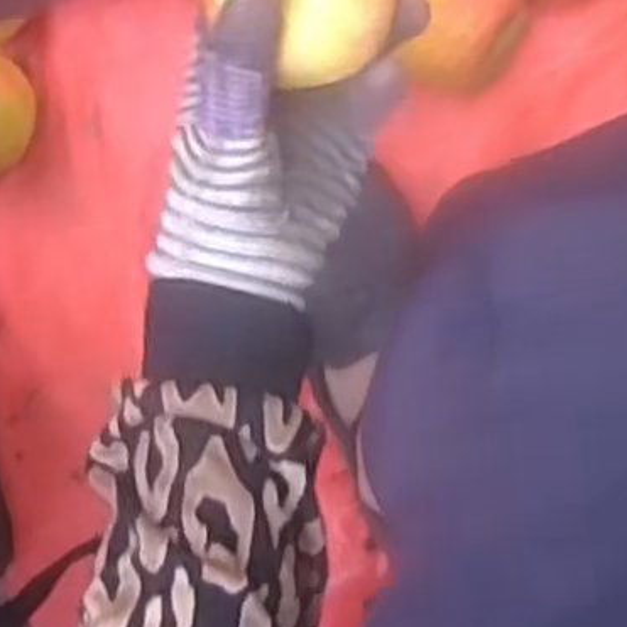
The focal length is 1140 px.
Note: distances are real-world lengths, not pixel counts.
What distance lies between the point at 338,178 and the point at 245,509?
0.134 metres

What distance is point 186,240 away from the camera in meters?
0.415

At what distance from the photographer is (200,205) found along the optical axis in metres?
0.408

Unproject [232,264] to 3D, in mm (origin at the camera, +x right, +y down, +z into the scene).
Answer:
(-30, -18, 421)

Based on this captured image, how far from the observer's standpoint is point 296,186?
43.7 cm

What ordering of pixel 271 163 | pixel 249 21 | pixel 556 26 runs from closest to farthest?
pixel 249 21
pixel 271 163
pixel 556 26

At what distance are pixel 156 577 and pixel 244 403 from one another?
0.066 m

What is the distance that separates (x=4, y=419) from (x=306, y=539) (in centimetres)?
34.0

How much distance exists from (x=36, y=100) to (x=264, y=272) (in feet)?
0.978

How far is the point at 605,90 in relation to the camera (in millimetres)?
647

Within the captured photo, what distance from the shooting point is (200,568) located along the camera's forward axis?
1.288 feet

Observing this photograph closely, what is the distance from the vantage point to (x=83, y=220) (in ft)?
2.206

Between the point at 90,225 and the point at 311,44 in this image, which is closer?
the point at 311,44

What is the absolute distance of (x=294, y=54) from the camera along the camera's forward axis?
15.49 inches

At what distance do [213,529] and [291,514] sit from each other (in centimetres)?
3.5

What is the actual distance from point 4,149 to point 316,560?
1.051 feet

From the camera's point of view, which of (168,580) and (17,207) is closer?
(168,580)

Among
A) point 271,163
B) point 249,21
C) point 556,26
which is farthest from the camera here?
point 556,26

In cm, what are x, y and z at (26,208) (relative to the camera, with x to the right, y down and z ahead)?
(-17.2, -6.3, 67.6)

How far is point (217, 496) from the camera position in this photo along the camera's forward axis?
40.4cm

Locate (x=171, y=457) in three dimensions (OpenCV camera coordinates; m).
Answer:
(-0.051, 0.051, 0.408)

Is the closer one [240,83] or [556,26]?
[240,83]

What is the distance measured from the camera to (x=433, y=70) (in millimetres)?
588
